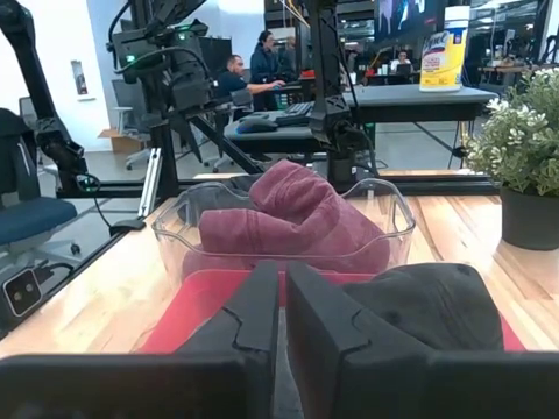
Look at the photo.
How far back from the lens is the potted plant seen at (x=545, y=149), in centimetres? Number only.
=> 40.8
Horizontal alignment with the potted plant seen at (x=545, y=149) requires moving which way, left or right?
=> right
